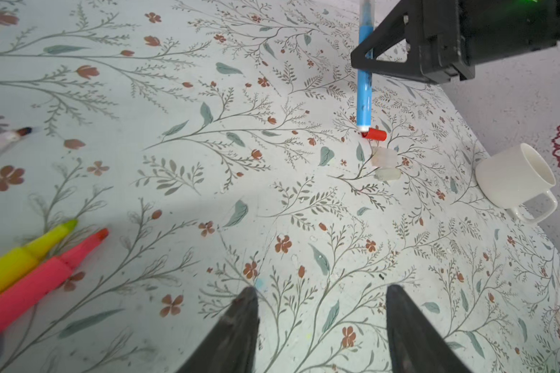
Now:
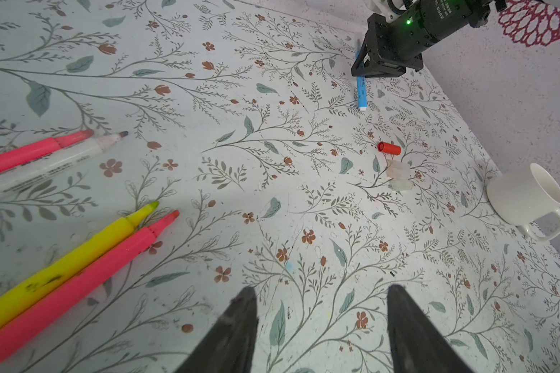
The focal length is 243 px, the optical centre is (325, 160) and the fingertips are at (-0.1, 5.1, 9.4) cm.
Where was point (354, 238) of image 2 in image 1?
[338, 240]
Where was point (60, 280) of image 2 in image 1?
out of view
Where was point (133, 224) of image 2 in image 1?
[37, 255]
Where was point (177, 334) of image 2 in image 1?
out of view
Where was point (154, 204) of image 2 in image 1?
[70, 223]
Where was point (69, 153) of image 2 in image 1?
out of view
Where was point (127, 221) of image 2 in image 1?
[26, 251]
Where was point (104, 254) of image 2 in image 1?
out of view
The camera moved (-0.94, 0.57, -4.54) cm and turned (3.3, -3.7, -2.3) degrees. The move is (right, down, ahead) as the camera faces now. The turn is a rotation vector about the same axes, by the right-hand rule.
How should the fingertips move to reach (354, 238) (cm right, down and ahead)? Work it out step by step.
In image 1: (338, 240)
Lens distortion: small
Corrected for the turn = (338, 240) rotated by (-3.3, 3.7, 2.3) degrees = (351, 257)
Parallax in y = 257 - 238 = 19 px
Pixels from centre = 257 - 160 = 97 px
Depth = (focal length * move down - pixels from centre * move ahead) / parallax = (243 * 0.57 - 97 * (-4.54)) / 19 = (138.51 - (-440.38)) / 19 = 578.89 / 19 = 30.5 cm
Right of the camera: about 3.7 cm
Down from the camera: about 9.2 cm
Offset = (right, down, depth) - fingertips = (3.7, 9.2, 30.5) - (-0.1, 5.1, 9.4) = (3.8, 4.1, 21.1) cm
Is that point where the fingertips would close? no
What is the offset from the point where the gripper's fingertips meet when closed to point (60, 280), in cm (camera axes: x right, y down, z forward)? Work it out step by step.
In image 1: out of view, so can't triangulate
Estimated depth: about 16.4 cm
Right of the camera: about -18.0 cm
Down from the camera: about 7.7 cm
Offset = (right, down, depth) - fingertips = (-18.0, 7.7, 16.4) - (-0.1, 5.1, 9.4) = (-17.9, 2.6, 7.0) cm
Is that point where the fingertips would close? no
